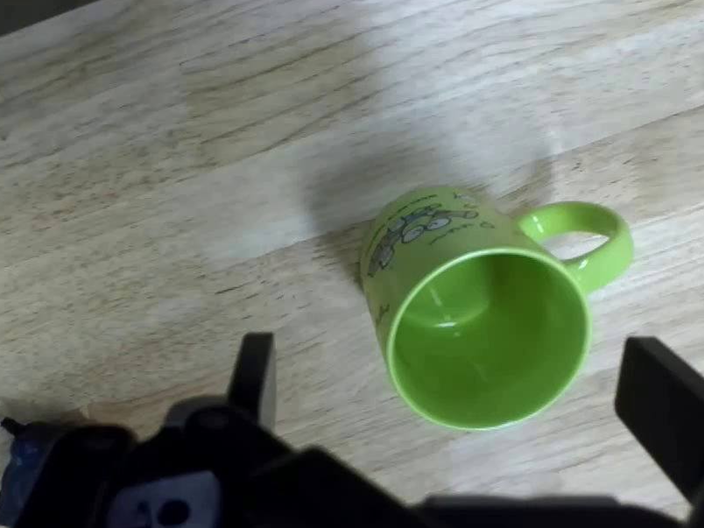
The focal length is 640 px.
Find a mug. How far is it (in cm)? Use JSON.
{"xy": [476, 301], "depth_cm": 34.8}
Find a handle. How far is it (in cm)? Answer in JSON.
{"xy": [561, 218], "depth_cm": 31.1}
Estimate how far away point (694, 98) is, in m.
0.324
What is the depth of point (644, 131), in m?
0.329
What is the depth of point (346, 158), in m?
0.323
